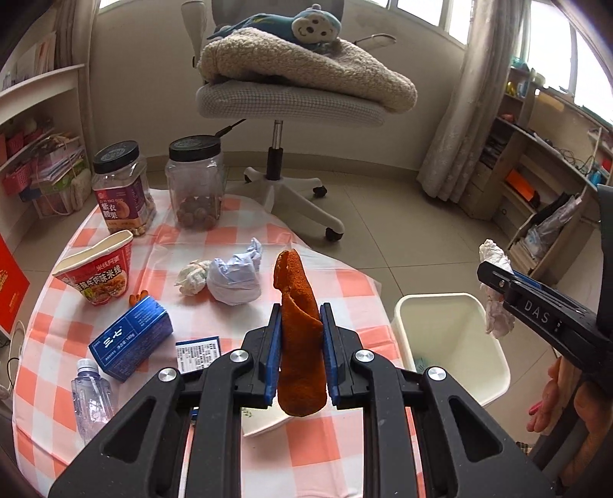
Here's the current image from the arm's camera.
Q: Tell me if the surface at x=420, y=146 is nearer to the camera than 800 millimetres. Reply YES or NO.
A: NO
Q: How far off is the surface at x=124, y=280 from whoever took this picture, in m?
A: 0.282 metres
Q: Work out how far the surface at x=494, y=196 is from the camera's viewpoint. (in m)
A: 1.173 metres
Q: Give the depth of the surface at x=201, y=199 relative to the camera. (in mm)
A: 383 millimetres
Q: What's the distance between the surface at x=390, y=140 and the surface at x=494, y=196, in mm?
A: 832 millimetres
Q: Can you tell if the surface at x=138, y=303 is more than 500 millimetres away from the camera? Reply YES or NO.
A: NO
